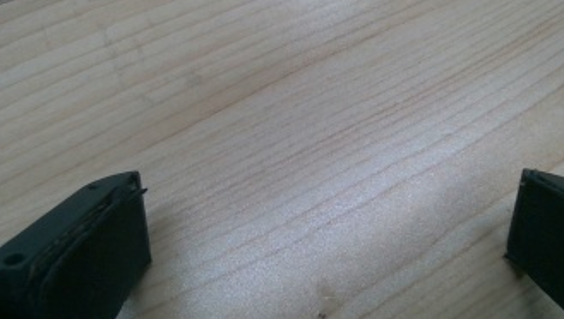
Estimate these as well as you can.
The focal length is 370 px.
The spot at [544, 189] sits 3 inches from the camera.
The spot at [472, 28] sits 5 inches from the camera.
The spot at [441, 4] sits 5 inches from the camera.
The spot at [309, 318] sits 3 inches from the camera.
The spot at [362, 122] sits 4 inches from the camera.
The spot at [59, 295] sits 2 inches from the camera.
